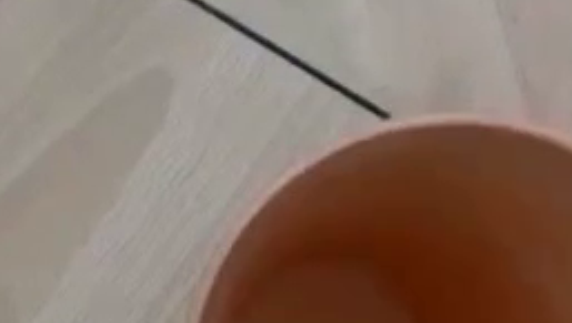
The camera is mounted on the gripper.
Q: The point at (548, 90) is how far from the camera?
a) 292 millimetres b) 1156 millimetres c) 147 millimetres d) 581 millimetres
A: a)
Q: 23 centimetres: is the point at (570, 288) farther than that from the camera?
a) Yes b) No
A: b)
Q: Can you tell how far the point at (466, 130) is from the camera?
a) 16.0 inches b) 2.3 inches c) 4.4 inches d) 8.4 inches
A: c)
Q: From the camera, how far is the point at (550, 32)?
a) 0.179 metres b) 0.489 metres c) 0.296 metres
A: c)
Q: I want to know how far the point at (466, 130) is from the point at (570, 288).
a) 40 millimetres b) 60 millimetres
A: a)
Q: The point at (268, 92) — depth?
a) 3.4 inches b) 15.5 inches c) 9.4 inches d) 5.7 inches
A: c)
